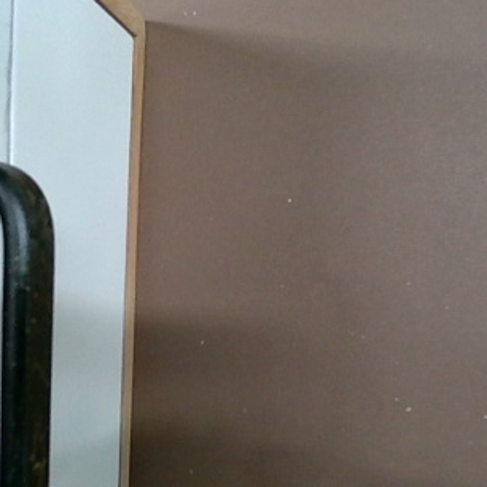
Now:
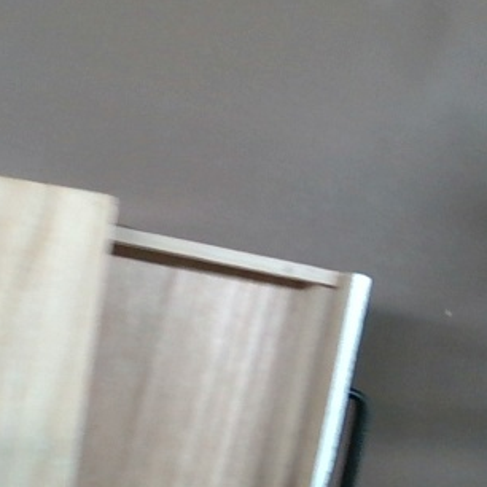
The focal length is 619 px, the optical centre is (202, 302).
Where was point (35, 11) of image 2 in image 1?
out of view
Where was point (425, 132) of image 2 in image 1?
out of view
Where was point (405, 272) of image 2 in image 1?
out of view
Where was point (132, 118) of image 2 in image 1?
out of view
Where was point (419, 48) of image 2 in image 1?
out of view
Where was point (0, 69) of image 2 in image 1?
out of view
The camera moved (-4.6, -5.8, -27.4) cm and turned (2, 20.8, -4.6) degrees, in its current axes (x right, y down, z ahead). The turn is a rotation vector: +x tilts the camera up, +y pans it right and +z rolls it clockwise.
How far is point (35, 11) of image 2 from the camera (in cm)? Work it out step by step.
Same point in image 1: out of view, so can't triangulate
Depth by eye ≈ 52.6 cm
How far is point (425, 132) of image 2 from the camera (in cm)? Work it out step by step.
Same point in image 1: out of view, so can't triangulate
Depth by eye ≈ 56.8 cm
